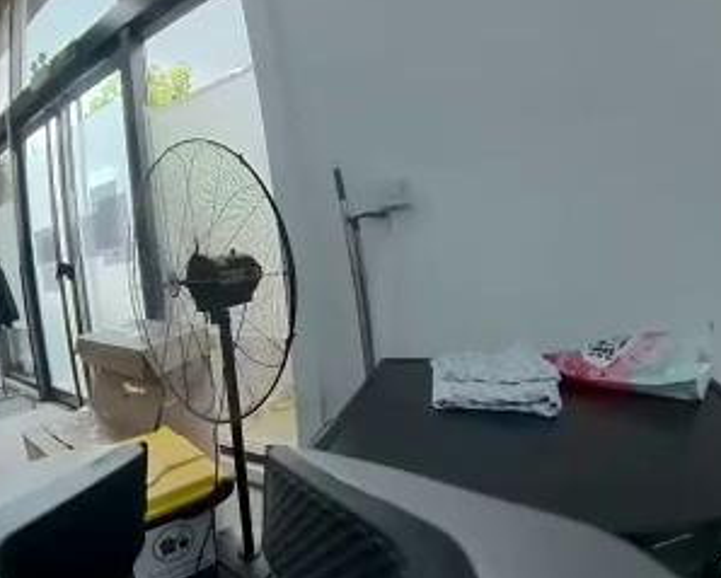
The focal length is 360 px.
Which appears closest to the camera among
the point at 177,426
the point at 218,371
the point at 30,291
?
the point at 177,426

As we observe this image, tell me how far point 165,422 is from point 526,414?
1.168 meters

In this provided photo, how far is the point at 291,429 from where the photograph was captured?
5.484 ft

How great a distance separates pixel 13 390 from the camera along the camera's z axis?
2193 mm

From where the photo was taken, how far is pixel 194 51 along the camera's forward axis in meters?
1.464

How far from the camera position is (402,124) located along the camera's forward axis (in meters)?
1.008

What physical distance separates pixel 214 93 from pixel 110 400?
57.94 inches

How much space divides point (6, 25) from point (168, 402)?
3.892m

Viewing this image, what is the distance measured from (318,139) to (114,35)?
1.577 metres

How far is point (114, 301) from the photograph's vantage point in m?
1.795

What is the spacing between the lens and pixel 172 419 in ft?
3.967

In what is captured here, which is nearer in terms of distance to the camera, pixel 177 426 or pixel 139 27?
pixel 177 426

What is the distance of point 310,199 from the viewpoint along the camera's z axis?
110.2 centimetres

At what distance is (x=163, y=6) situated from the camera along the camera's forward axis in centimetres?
138.6

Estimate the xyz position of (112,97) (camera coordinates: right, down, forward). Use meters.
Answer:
(-1.337, -1.140, 1.605)

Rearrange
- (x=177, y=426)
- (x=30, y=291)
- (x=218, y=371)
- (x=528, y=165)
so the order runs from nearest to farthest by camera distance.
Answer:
(x=528, y=165), (x=177, y=426), (x=218, y=371), (x=30, y=291)

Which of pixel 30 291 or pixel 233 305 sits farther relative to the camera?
pixel 30 291

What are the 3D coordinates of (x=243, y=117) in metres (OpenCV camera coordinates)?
(-0.464, -0.755, 1.446)

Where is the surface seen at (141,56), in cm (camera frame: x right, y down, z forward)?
(-107.4, -129.2, 151.0)

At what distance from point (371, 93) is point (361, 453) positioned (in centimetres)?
93.9

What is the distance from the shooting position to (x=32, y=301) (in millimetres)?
2008

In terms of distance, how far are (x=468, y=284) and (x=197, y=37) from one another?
5.397 ft

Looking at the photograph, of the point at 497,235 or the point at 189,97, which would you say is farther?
the point at 189,97
